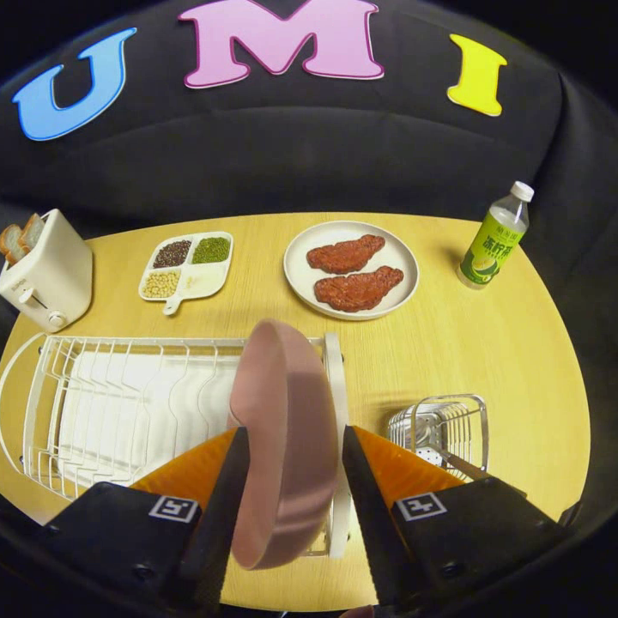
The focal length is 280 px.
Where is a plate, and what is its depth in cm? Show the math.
Location: (329, 233)
Opposite edges: (284, 270), (418, 270)
Span in pixels = 418 - 284 = 134 px
True span ~ 19.4 cm
Depth = focal length * true span / span in pixels = 280 * 19.4 / 134 = 40.5 cm
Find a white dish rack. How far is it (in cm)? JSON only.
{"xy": [130, 393], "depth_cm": 30.3}
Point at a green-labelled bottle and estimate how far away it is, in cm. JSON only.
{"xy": [504, 226], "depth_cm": 27.5}
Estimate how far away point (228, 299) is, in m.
0.384
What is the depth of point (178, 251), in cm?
43.1
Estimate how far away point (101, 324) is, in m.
0.376
